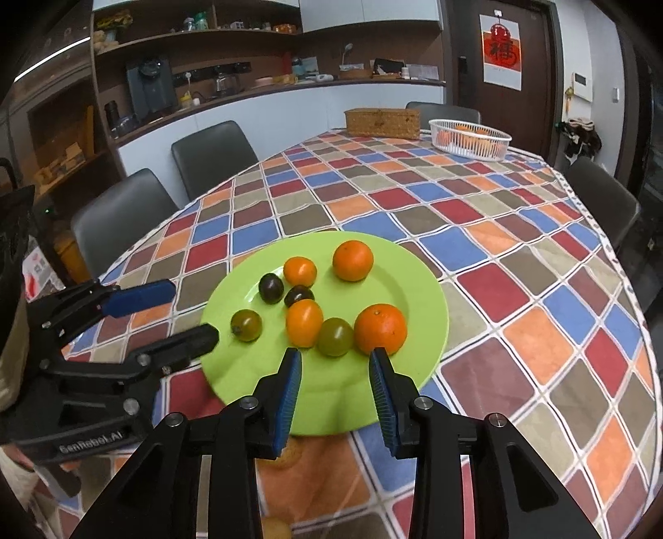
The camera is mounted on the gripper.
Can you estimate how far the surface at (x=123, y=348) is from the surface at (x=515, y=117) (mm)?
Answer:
2544
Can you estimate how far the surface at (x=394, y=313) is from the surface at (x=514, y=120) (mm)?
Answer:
2332
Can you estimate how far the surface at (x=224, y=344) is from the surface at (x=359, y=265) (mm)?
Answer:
140
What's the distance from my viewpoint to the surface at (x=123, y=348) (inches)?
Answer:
8.7
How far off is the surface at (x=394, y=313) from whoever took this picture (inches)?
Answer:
7.0
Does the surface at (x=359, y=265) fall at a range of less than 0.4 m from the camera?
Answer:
yes
